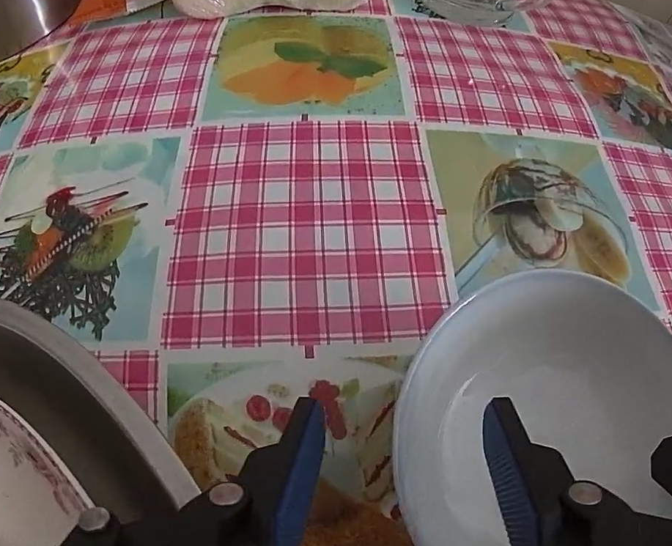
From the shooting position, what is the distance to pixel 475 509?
0.422 ft

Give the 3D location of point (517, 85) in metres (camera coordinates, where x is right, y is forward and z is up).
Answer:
(0.115, 0.261, 0.126)

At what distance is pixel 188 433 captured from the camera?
15.8 cm

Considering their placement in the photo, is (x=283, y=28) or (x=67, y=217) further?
(x=283, y=28)

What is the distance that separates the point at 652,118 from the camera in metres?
0.265

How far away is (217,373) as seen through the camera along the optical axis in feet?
0.555

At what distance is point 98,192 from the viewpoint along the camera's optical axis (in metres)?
0.208

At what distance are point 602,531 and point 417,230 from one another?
0.161 metres

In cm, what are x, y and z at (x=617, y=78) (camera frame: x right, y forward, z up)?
(22.1, 28.7, 16.3)

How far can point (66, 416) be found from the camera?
107 mm

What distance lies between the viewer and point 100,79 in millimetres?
249

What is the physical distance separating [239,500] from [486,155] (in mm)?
214

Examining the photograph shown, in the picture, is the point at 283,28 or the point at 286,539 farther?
the point at 283,28

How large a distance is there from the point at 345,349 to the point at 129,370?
0.090 metres

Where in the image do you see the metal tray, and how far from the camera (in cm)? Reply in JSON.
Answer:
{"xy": [58, 363], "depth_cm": 11.1}

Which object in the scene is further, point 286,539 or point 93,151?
point 93,151

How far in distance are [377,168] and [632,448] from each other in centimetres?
17.2

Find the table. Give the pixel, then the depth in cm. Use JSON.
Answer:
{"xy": [300, 216], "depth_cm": 20.4}

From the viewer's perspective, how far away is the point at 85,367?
4.36 inches
